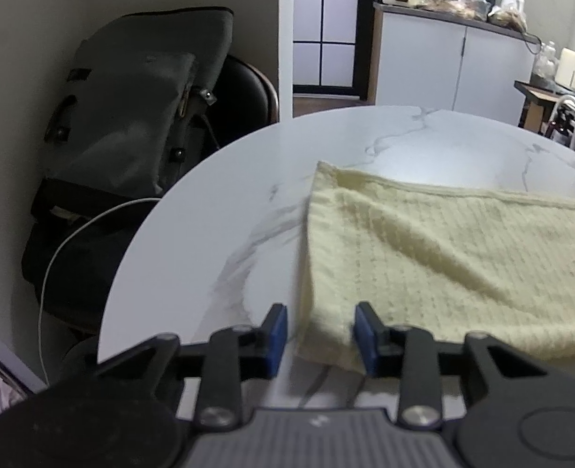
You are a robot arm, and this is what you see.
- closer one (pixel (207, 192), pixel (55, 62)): pixel (207, 192)
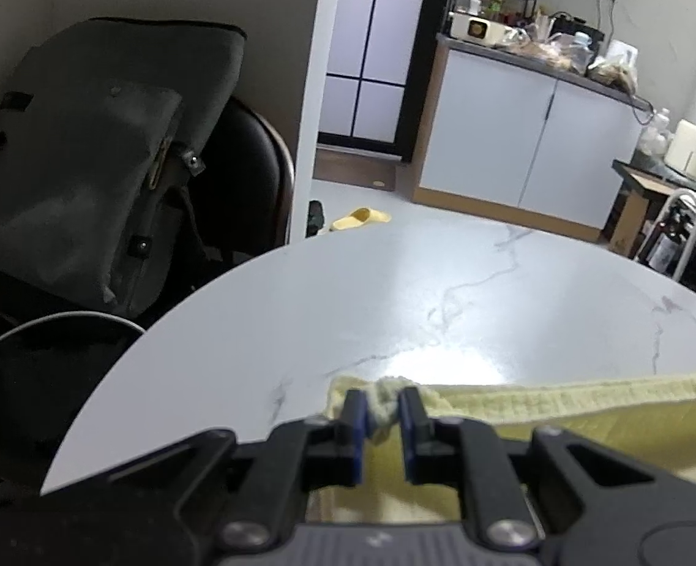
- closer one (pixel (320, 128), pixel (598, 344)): pixel (598, 344)
